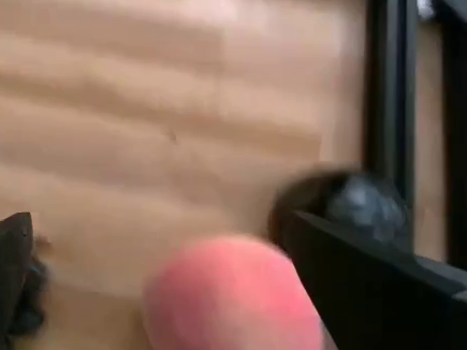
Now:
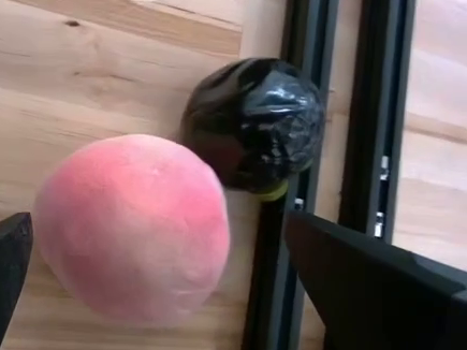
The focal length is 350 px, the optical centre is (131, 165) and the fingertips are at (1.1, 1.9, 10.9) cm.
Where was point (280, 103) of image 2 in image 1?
[361, 208]
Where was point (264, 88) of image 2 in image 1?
[346, 195]
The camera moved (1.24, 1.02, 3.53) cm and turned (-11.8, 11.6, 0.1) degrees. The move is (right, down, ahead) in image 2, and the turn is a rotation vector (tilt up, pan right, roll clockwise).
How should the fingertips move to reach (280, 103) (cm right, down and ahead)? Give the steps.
Match in image 1: (361, 208)
Lens distortion: small
Without the rotation = (361, 208) rotated by (11.8, -11.6, -0.1) degrees = (270, 134)
Disparity in y = 134 - 103 = 31 px
Pixels from centre = 134 - 165 = -31 px
Depth = (focal length × move down - pixels from centre × move ahead) / disparity = (350 × 1.02 - (-31) × 3.53) / 31 = (357 - (-109.43)) / 31 = 466.43 / 31 = 15.0 cm
Right of the camera = (x - centre x) × depth / focal length = (280 - 131) × 15.0 / 350 = 6.4 cm
Down from the camera = (y - centre y) × depth / focal length = (103 - 165) × 15.0 / 350 = -2.7 cm
Offset = (right, down, depth) - fingertips = (6.4, -2.7, 15.0) - (1.1, 1.9, 10.9) = (5.3, -4.6, 4.1) cm
Between the fingers? no
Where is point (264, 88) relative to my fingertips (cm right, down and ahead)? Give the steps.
Match in image 1: (346, 195)
Lens distortion: small
Without the rotation = (346, 195) rotated by (11.8, -11.6, -0.1) degrees = (259, 123)
Disparity in y = 123 - 88 = 35 px
Pixels from centre = 123 - 165 = -42 px
Depth = (focal length × move down - pixels from centre × move ahead) / disparity = (350 × 1.02 - (-42) × 3.53) / 35 = (357 - (-148.26)) / 35 = 505.26 / 35 = 14.4 cm
Right of the camera = (x - centre x) × depth / focal length = (264 - 131) × 14.4 / 350 = 5.5 cm
Down from the camera = (y - centre y) × depth / focal length = (88 - 165) × 14.4 / 350 = -3.2 cm
Offset = (right, down, depth) - fingertips = (5.5, -3.2, 14.4) - (1.1, 1.9, 10.9) = (4.4, -5.1, 3.5) cm
Between the fingers? no
